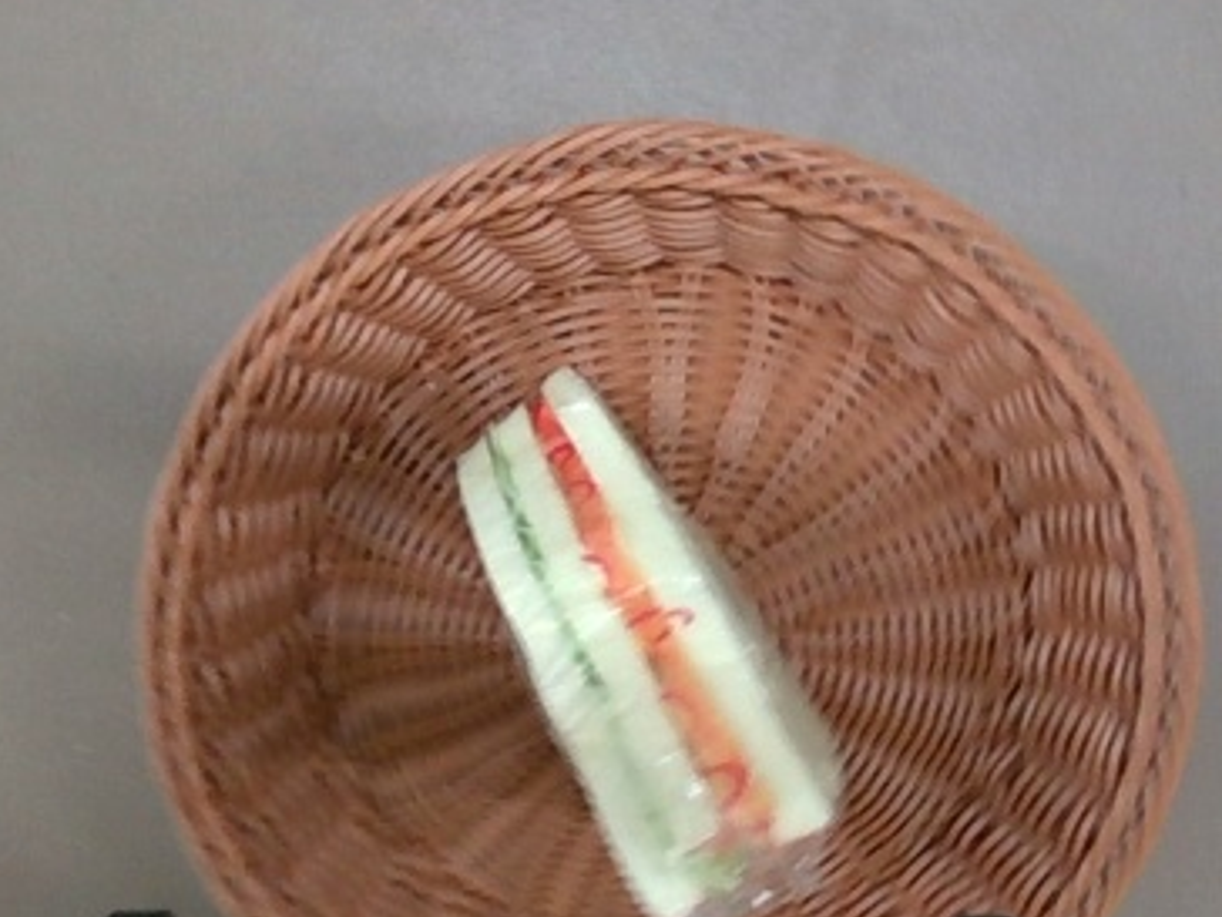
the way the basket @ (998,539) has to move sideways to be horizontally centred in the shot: left.
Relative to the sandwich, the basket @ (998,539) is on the right in the image.
